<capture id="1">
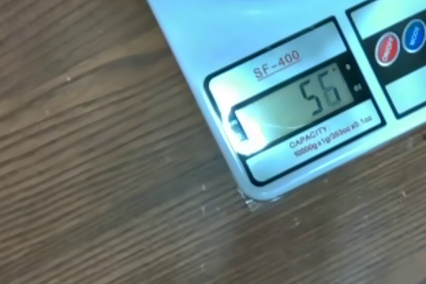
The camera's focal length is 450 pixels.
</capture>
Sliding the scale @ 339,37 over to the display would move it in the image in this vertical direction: down.
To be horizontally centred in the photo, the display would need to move left.
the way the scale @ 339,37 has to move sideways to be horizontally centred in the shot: left.
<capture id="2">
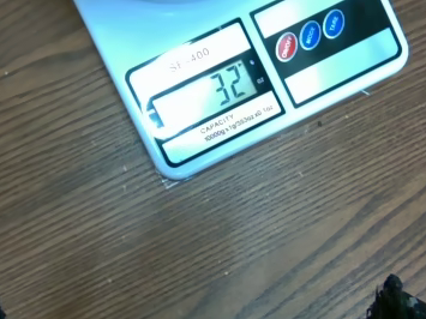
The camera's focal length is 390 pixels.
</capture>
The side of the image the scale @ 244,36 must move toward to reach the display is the left.
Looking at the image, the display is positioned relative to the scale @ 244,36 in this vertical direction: down.
